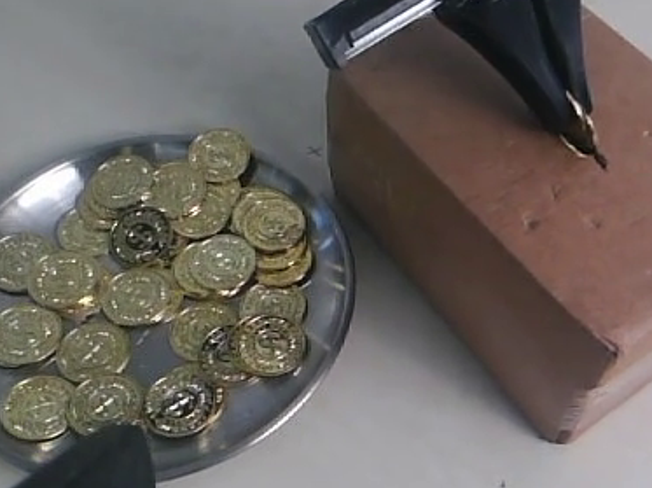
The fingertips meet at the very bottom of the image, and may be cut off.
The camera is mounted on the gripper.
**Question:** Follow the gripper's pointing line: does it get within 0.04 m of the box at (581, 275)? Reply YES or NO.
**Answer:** NO

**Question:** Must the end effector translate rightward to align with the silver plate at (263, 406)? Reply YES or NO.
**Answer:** NO

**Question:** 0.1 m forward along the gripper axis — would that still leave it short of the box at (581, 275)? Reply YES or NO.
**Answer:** YES

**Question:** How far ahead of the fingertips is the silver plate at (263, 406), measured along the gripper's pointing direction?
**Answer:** ~0.262 m

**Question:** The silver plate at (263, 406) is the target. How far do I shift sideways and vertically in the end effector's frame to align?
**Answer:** left: 0.089 m, down: 0.148 m

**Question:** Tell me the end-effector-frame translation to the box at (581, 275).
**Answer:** right: 0.054 m, down: 0.063 m, forward: 0.220 m

